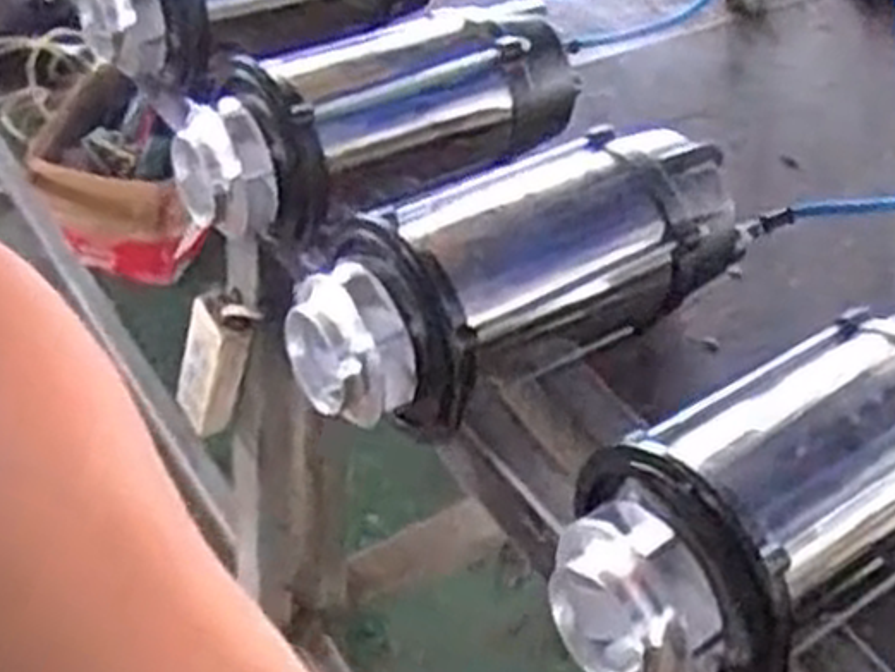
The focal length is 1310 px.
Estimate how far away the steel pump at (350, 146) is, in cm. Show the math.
Endpoints: (182, 200), (559, 35)
Real size ~ 30.7 cm
Size in the image = sqrt((559 - 182)**2 + (200 - 35)**2) = 412 px
Depth = focal length * real size / size in the image = 1310 * 30.7 / 412 = 97.6 cm
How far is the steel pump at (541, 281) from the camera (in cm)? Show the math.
Endpoints: (290, 367), (733, 202)
Real size ~ 30.5 cm
Size in the image = sqrt((733 - 290)**2 + (367 - 202)**2) = 473 px
Depth = focal length * real size / size in the image = 1310 * 30.5 / 473 = 84.5 cm
